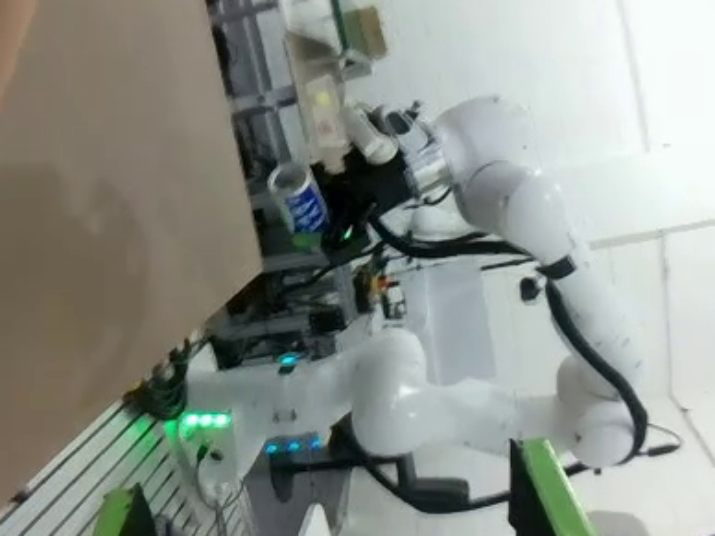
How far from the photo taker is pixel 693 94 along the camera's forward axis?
13.078ft

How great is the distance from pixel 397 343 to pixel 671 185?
3824 mm

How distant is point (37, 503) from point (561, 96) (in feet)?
13.68

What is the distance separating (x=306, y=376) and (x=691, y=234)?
13.115ft

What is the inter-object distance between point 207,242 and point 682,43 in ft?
13.41

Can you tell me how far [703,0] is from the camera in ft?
12.51

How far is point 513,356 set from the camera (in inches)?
173.45

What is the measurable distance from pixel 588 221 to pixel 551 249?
3776mm

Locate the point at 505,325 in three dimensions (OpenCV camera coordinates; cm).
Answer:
(98.3, 37.5, 434.3)

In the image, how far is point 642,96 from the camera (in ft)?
13.37

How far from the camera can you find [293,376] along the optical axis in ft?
3.40

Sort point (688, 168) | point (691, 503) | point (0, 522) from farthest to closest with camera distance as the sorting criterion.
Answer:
point (688, 168), point (691, 503), point (0, 522)

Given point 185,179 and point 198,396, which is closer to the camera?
point 185,179

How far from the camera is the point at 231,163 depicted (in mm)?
1073

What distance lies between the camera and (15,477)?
465 millimetres

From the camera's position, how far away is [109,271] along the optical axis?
66.7 cm

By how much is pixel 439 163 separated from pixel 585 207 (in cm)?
380.9

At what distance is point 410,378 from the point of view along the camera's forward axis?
0.98 meters

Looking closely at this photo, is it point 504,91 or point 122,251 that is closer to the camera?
point 122,251

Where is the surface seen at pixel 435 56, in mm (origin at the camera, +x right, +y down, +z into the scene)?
(535, -1412, 4303)

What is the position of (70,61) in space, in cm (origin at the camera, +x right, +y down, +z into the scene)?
(-29.8, -21.8, 63.4)

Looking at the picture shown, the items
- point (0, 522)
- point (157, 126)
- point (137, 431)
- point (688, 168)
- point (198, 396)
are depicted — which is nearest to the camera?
point (0, 522)

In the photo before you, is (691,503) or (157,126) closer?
(157,126)
